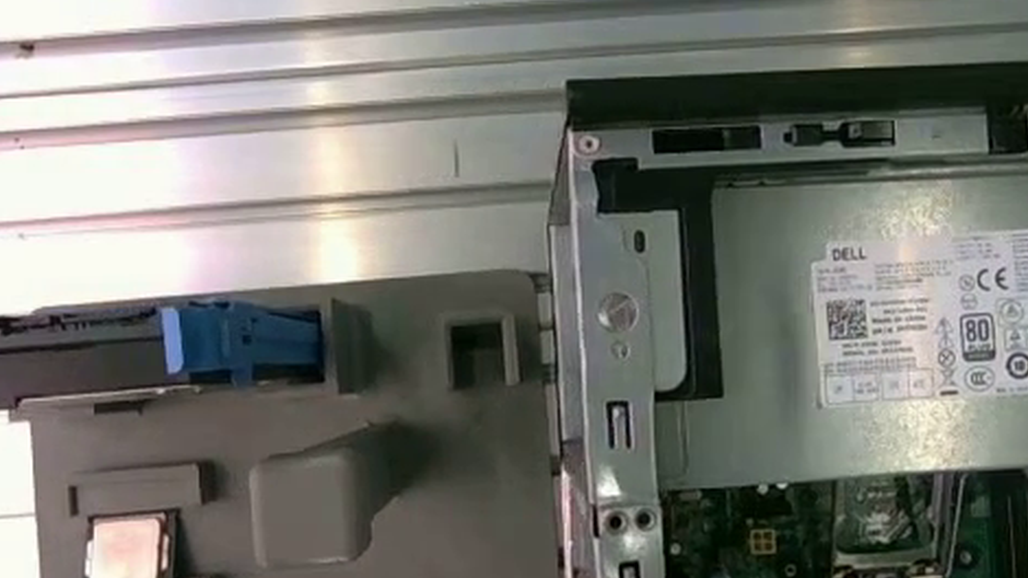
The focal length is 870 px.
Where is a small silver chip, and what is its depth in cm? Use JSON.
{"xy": [127, 548], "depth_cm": 35.5}
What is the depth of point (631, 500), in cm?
20.6
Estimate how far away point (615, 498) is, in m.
0.21
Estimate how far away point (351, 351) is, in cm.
35.7
